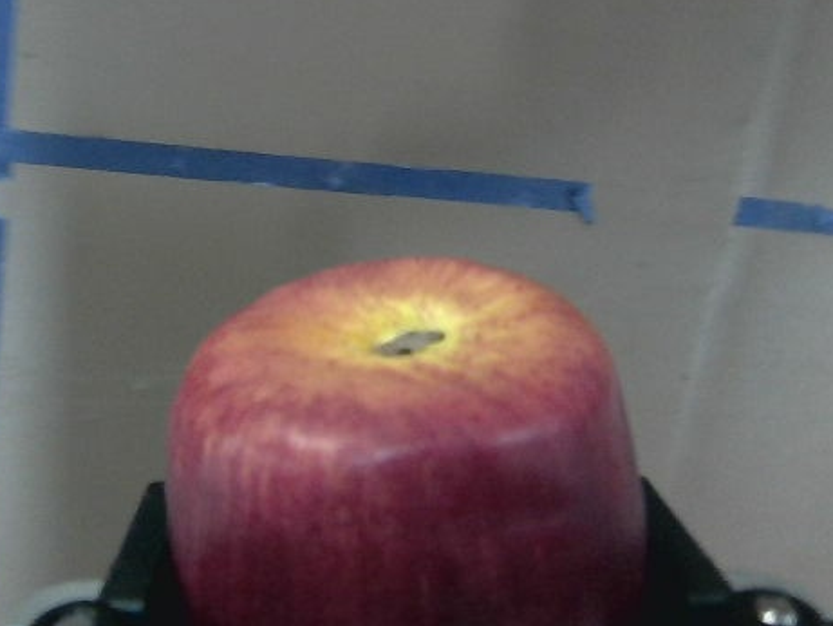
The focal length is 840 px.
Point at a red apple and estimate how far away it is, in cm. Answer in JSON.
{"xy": [402, 445], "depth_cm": 13.2}
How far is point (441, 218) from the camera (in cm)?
26.9
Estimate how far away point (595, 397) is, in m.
0.159
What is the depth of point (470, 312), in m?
0.168
